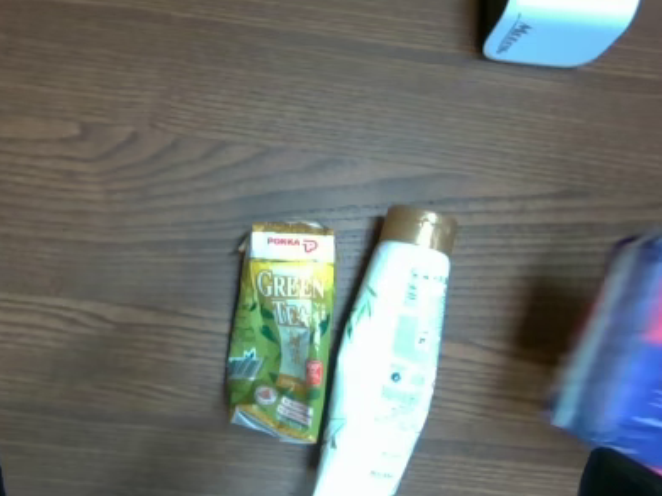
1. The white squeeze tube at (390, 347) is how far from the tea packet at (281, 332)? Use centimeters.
7.0 cm
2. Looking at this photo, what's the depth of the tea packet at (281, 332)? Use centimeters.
33.9 cm
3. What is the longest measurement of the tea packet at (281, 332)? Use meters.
0.130 m
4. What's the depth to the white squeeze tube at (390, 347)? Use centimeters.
35.0 cm
